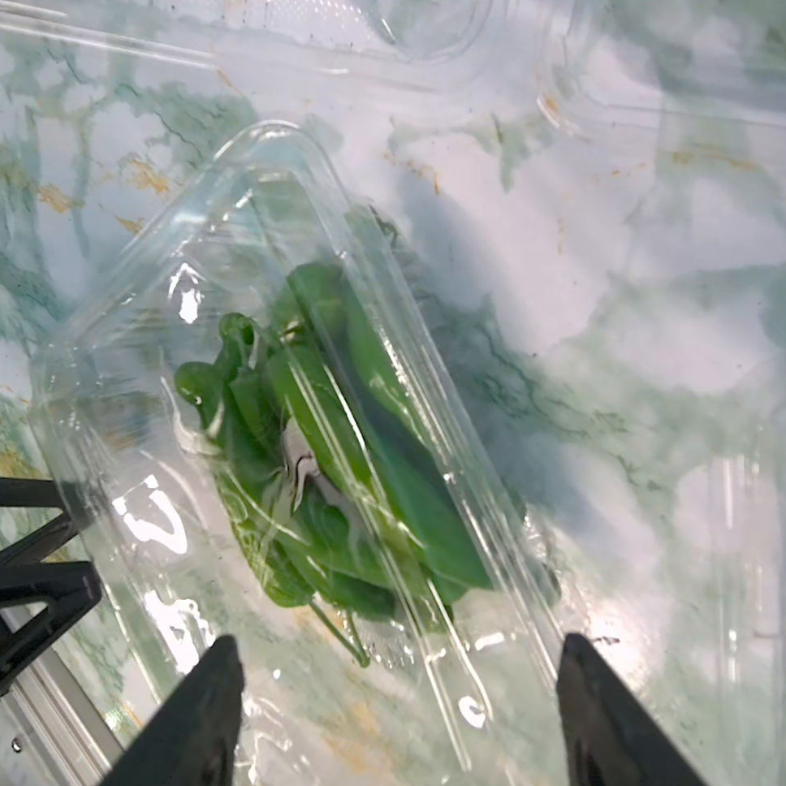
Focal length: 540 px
1. Give the along-axis distance from the fingertip plane to the container at column 399, row 736. (Unit: centimeters)
approx. 6.1 cm
2. How much should the hand move in the plane normal to the approach direction to point right at the container at column 399, row 736 in centimeters?
0.7 cm to the right, 12.2 cm down
